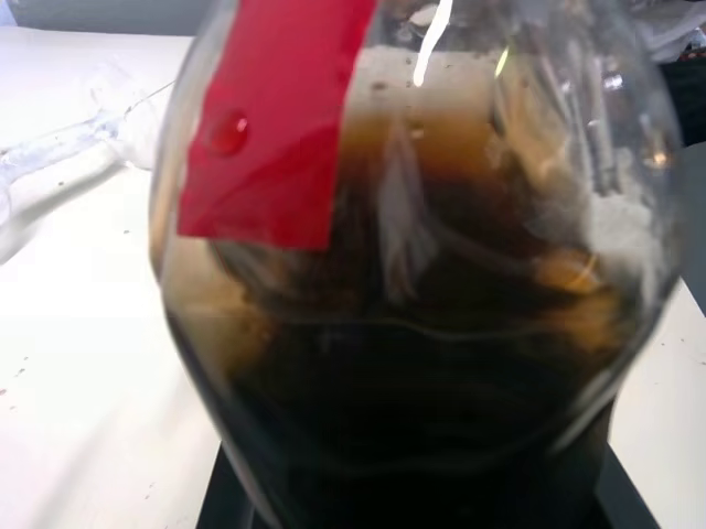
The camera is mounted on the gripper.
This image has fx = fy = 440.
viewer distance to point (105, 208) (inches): 9.8
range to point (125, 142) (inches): 12.0
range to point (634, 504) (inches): 2.4
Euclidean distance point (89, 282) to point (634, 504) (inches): 8.5
